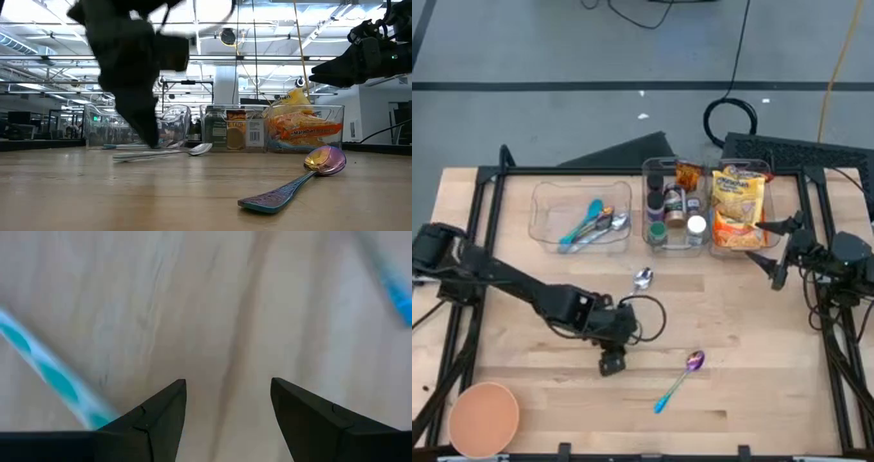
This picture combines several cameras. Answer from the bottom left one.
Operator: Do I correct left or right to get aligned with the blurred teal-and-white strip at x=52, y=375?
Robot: Left
